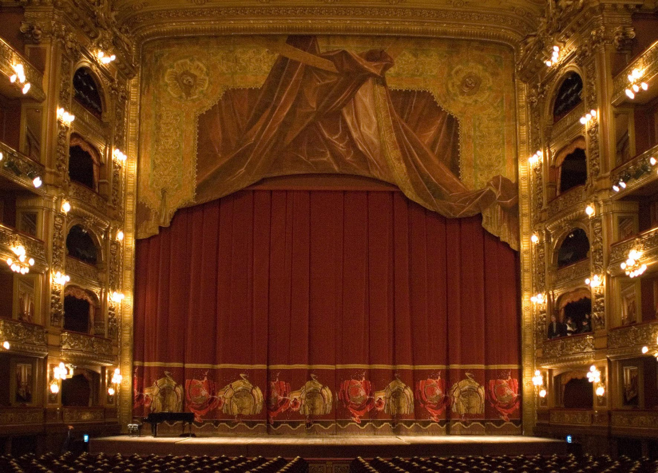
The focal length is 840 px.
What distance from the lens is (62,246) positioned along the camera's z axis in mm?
20656

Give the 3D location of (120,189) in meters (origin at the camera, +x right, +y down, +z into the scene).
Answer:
(-6.10, -1.38, 24.67)

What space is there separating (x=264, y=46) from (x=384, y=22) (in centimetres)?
376

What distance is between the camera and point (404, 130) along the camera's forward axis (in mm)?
25406

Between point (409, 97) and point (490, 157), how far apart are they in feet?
10.1

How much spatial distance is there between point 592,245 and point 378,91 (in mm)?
8368

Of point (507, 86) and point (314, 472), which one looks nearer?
point (314, 472)

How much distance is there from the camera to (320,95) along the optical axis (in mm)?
25578

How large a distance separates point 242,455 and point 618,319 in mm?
9309

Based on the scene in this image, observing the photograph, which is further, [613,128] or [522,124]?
[522,124]

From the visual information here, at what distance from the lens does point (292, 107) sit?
83.5 ft

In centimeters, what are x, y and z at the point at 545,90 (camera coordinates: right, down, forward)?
(624, -423, 2433)

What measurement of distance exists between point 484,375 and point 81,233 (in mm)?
12040

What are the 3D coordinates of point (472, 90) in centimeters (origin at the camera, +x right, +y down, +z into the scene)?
(443, -451, 2602)

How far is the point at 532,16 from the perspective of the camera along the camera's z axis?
25.4 meters

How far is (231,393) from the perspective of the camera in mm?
24031

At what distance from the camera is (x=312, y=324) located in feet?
81.3

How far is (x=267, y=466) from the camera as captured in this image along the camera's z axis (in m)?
13.0

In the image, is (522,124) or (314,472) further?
(522,124)

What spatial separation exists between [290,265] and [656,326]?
10.9m

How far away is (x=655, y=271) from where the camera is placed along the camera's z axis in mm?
19469
